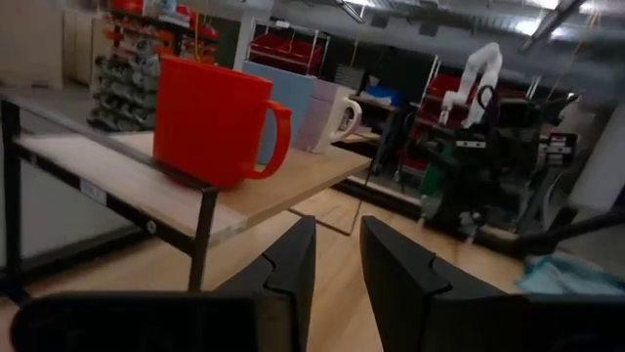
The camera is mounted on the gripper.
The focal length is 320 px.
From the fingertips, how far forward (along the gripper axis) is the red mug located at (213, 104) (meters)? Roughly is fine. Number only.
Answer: 0.13
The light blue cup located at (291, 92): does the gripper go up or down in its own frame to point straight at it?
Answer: up
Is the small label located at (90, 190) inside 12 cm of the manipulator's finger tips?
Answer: No.
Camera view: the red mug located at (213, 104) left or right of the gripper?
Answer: left
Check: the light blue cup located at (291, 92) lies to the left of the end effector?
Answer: Yes.
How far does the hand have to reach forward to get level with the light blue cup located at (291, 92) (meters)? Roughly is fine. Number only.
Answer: 0.26
